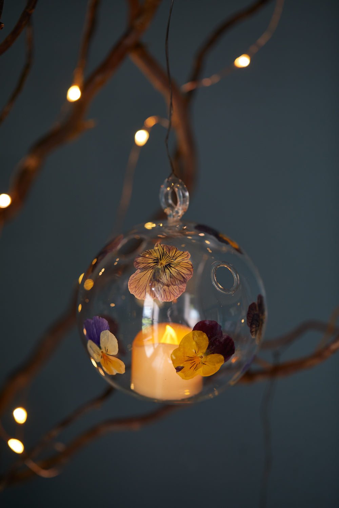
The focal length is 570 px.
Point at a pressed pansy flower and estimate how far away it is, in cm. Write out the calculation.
Location: (161, 273)
Edges: (130, 290), (190, 256)
Size in the image = √((190 - 130)² + (290 - 256)²) = 69 px
Physical size ≈ 3.5 cm
Depth = focal length × physical size / size in the image = 570 × 3.5 / 69 = 28.9 cm
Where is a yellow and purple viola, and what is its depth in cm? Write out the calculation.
Location: (202, 351)
Edges: (176, 372), (225, 334)
Size in the image = √((225 - 176)² + (372 - 334)²) = 62 px
Physical size ≈ 3.2 cm
Depth = focal length × physical size / size in the image = 570 × 3.2 / 62 = 29.4 cm
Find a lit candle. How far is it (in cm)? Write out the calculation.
Location: (160, 364)
Edges: (151, 325), (168, 400)
Size in the image = √((168 - 151)² + (400 - 325)²) = 77 px
Physical size ≈ 3.9 cm
Depth = focal length × physical size / size in the image = 570 × 3.9 / 77 = 28.9 cm
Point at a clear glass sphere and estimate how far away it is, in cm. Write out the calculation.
Location: (172, 310)
Edges: (100, 374), (241, 249)
Size in the image = √((241 - 100)² + (374 - 249)²) = 188 px
Physical size ≈ 9.8 cm
Depth = focal length × physical size / size in the image = 570 × 9.8 / 188 = 29.7 cm
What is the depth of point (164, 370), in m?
0.29
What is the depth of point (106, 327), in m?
0.30
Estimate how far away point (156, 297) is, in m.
0.29
